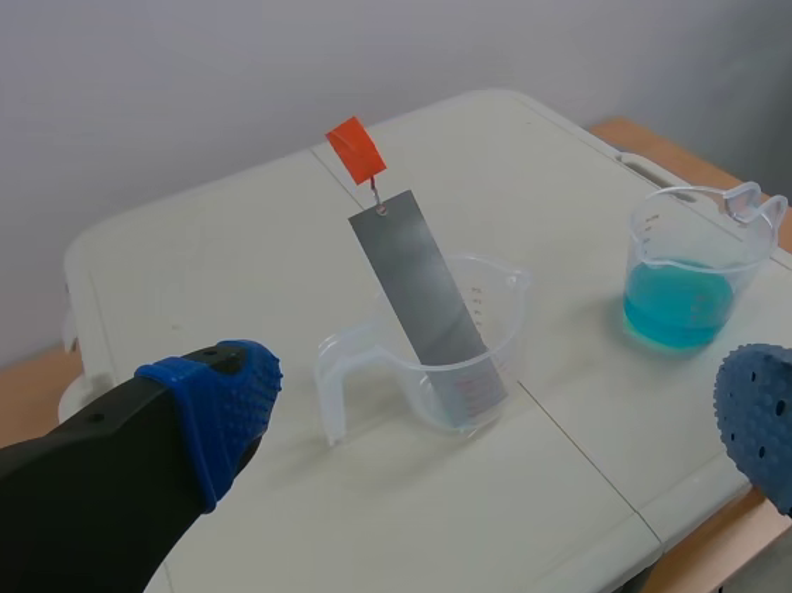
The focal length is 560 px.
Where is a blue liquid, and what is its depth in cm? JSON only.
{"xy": [678, 306], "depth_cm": 37.5}
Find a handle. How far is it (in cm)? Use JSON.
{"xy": [347, 351], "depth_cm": 33.0}
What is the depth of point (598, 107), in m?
1.005
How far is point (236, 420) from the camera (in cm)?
10.0
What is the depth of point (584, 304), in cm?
44.7
